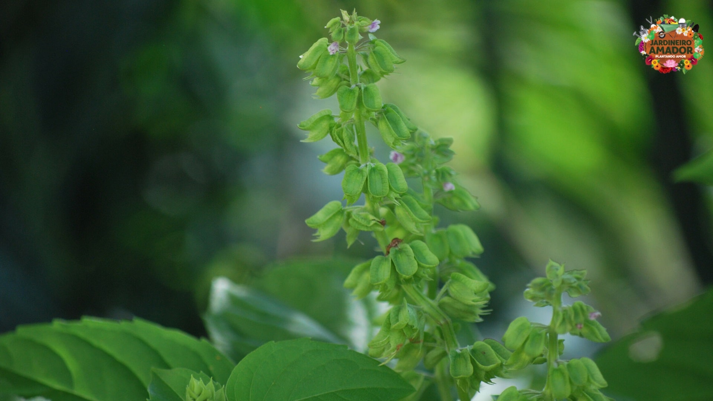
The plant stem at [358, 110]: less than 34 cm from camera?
Yes.

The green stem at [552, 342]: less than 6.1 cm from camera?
No.

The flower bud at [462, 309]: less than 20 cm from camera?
Yes.

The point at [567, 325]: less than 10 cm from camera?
No.

